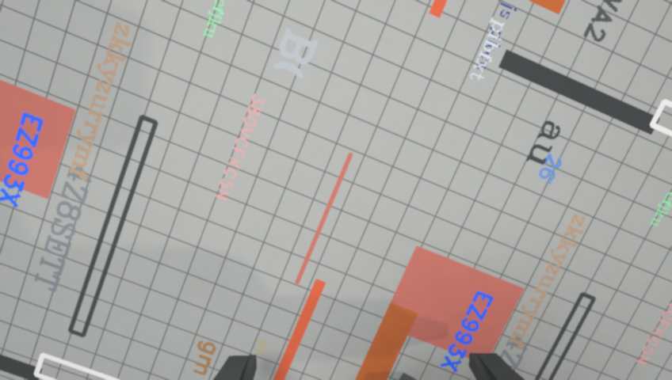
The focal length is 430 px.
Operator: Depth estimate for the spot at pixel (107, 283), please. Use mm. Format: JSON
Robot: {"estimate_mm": 140}
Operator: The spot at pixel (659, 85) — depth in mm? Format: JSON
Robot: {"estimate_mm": 133}
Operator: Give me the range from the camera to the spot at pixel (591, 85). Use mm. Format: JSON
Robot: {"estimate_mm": 133}
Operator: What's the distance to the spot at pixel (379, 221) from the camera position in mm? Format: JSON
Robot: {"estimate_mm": 139}
